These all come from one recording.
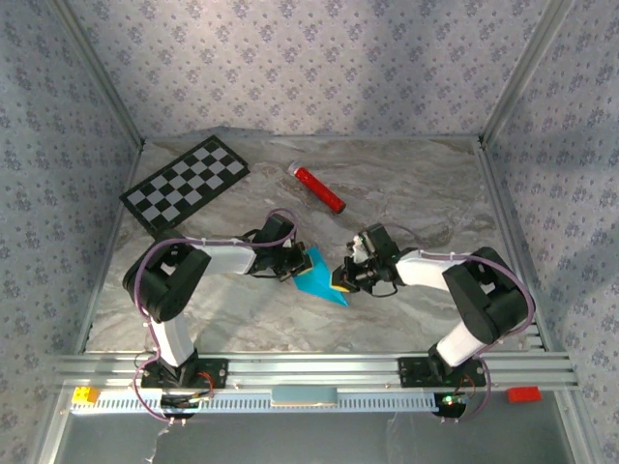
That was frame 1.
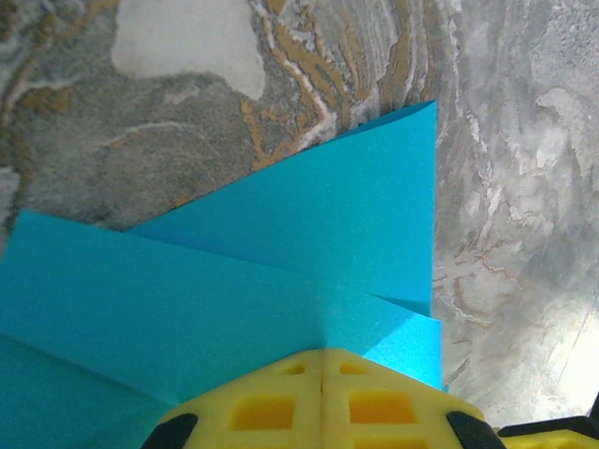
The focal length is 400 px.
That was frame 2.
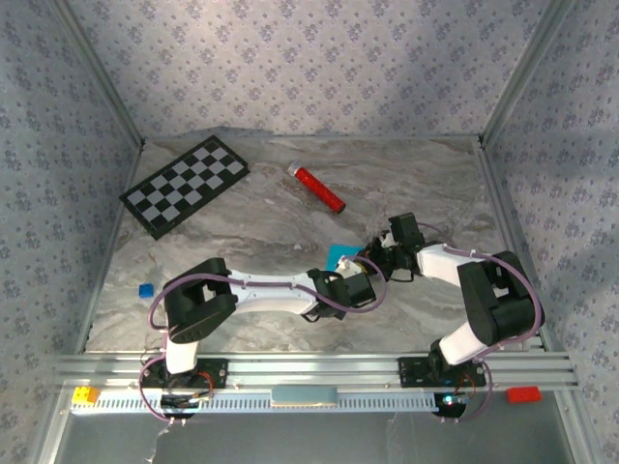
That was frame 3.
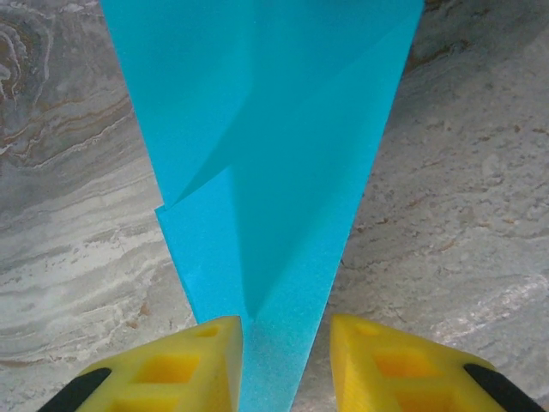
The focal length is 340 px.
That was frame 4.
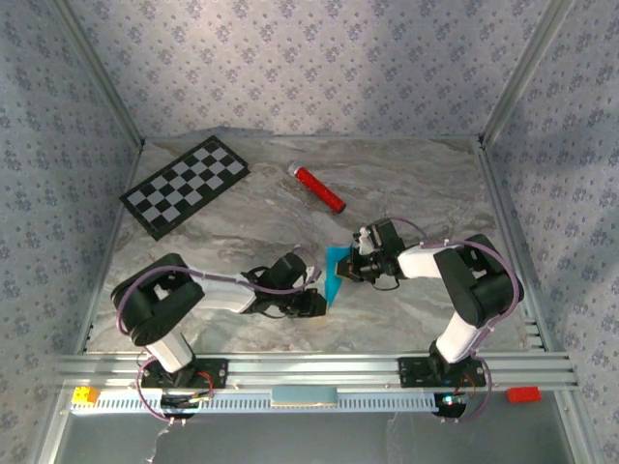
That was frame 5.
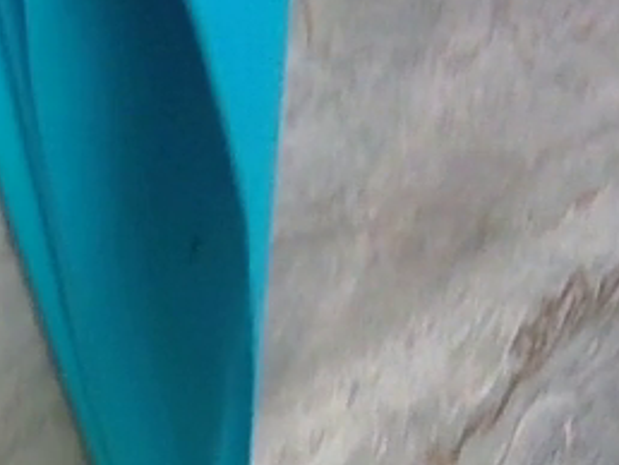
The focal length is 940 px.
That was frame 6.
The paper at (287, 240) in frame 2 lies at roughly 7.4 cm from the camera.
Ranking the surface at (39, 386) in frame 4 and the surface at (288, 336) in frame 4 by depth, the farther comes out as the surface at (39, 386) in frame 4.
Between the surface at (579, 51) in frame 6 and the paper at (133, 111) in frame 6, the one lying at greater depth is the surface at (579, 51) in frame 6.
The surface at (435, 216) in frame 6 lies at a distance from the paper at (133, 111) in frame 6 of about 6.0 cm.
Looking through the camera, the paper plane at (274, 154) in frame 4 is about 10.9 cm away.
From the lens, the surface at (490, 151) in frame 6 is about 13.5 cm away.
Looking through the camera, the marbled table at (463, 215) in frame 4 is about 10.5 cm away.
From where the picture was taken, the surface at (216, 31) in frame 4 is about 11.3 cm away.
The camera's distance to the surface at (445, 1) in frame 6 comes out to 12.0 cm.
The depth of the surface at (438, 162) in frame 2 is 9.7 cm.
